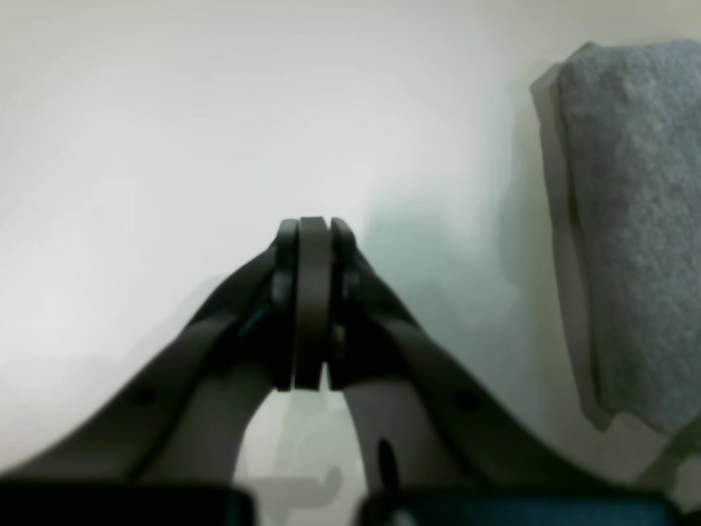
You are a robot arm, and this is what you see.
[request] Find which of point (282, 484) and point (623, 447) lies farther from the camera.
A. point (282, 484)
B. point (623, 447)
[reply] B.
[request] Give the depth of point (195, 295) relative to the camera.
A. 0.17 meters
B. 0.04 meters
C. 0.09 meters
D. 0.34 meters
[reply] A.
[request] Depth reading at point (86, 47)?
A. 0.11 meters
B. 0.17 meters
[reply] B.
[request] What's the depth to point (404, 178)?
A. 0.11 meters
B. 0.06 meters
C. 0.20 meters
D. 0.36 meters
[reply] C.
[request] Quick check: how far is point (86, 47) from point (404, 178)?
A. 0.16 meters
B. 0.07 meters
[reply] A.
